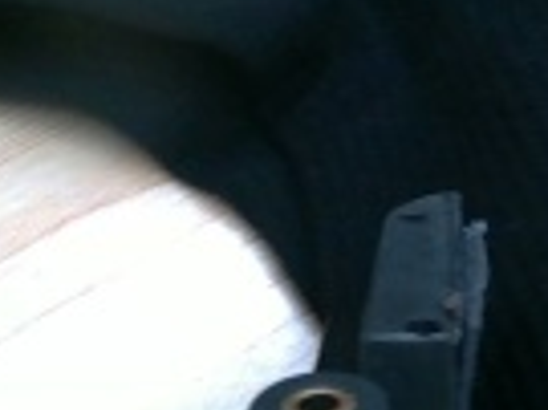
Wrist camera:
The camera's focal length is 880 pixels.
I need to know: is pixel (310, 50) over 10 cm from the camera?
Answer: Yep
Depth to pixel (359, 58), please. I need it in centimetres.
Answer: 15.9
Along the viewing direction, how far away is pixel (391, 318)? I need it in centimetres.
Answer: 7.8
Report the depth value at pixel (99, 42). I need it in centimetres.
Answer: 16.3
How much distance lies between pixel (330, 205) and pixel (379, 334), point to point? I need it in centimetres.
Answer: 6.7
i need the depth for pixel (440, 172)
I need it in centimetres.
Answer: 14.2
